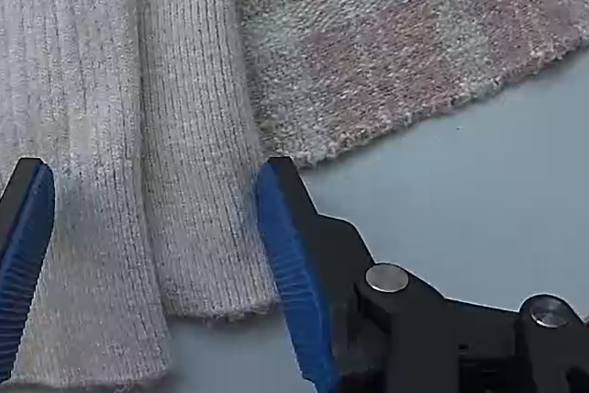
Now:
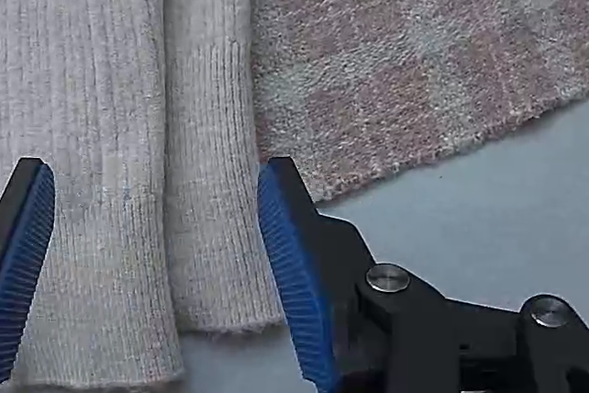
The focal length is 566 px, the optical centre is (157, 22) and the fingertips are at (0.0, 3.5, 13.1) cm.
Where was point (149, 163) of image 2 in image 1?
[123, 124]
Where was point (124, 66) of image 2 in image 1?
[90, 11]
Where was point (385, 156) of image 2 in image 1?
[395, 106]
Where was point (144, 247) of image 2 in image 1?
[122, 223]
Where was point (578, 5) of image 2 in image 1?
out of view
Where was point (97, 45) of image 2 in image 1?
out of view
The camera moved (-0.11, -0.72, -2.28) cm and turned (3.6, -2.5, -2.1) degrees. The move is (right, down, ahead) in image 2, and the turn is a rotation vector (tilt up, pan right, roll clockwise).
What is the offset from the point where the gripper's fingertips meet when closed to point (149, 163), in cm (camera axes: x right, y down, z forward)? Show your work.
In image 1: (123, 124)
Lens distortion: small
With the camera's turn undone = (123, 124) rotated by (-3.6, 2.5, 2.1) degrees = (143, 160)
Disparity in x = 143 - 149 = -6 px, too small to triangulate
Estimated depth ≈ 15.5 cm
Right of the camera = (x - centre x) * depth / focal length = (149 - 157) * 15.5 / 566 = -0.2 cm
Down from the camera = (y - centre y) * depth / focal length = (163 - 22) * 15.5 / 566 = 3.9 cm
From the fingertips = (right, down, depth) - fingertips = (-0.2, 3.9, 15.5) - (0.0, 3.5, 13.1) = (-0.2, 0.4, 2.4) cm
Between the fingers? no
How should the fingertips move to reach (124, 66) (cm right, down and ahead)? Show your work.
In image 1: (90, 11)
Lens distortion: small
With the camera's turn undone = (90, 11) rotated by (-3.6, 2.5, 2.1) degrees = (115, 45)
Disparity in y = 45 - 66 = -21 px
Pixels from centre = 45 - 22 = 23 px
Depth = (focal length * move down - pixels from centre * move ahead) / disparity = (566 * (-0.72) - 23 * (-2.28)) / (-21) = (-407.52 - (-52.44)) / (-21) = -355.08 / (-21) = 16.9 cm
Right of the camera = (x - centre x) * depth / focal length = (124 - 157) * 16.9 / 566 = -1.0 cm
Down from the camera = (y - centre y) * depth / focal length = (66 - 22) * 16.9 / 566 = 1.3 cm
From the fingertips = (right, down, depth) - fingertips = (-1.0, 1.3, 16.9) - (0.0, 3.5, 13.1) = (-1.0, -2.2, 3.8) cm
Between the fingers? no
